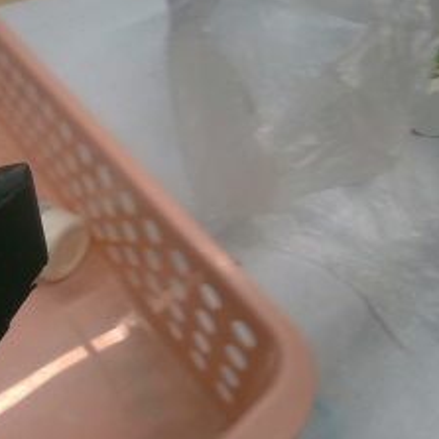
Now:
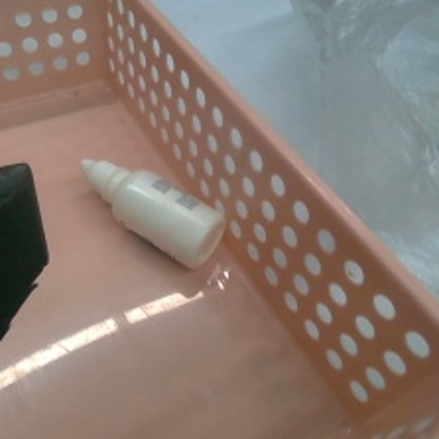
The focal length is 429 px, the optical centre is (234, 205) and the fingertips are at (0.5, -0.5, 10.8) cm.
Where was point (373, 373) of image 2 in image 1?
[226, 369]
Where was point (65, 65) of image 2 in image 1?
out of view
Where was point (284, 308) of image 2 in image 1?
[149, 309]
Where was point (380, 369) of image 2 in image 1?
[229, 364]
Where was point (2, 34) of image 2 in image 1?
out of view
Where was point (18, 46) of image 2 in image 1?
out of view
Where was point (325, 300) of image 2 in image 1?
[172, 296]
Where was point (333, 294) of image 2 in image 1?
[175, 289]
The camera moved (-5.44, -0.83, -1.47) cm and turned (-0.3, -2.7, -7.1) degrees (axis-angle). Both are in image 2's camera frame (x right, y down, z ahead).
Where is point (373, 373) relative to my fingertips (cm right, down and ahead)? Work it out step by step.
Same point in image 1: (226, 369)
Lens distortion: small
Corrected for the turn = (226, 369) rotated by (0.3, 2.7, 7.1) degrees = (226, 365)
Parallax in x = 226 - 373 = -147 px
Pixels from centre = 226 - 234 = -8 px
Depth = (focal length × move right - pixels from centre × move ahead) / parallax = (429 × (-5.44) - (-8) × (-1.47)) / (-147) = (-2333.76 - 11.76) / (-147) = -2345.52 / (-147) = 16.0 cm
Right of the camera = (x - centre x) × depth / focal length = (373 - 234) × 16.0 / 429 = 5.2 cm
Down from the camera = (y - centre y) × depth / focal length = (373 - 205) × 16.0 / 429 = 6.3 cm
Offset = (right, down, depth) - fingertips = (5.2, 6.3, 16.0) - (0.5, -0.5, 10.8) = (4.7, 6.8, 5.2) cm
Between the fingers? no
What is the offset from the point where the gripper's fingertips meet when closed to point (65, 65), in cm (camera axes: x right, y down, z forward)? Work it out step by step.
Same point in image 1: out of view, so can't triangulate
Depth by eye ≈ 27.3 cm
Right of the camera = (x - centre x) × depth / focal length = (65 - 234) × 27.3 / 429 = -10.8 cm
Down from the camera = (y - centre y) × depth / focal length = (65 - 205) × 27.3 / 429 = -8.9 cm
Offset = (right, down, depth) - fingertips = (-10.8, -8.9, 27.3) - (0.5, -0.5, 10.8) = (-11.3, -8.4, 16.5) cm
Between the fingers? no
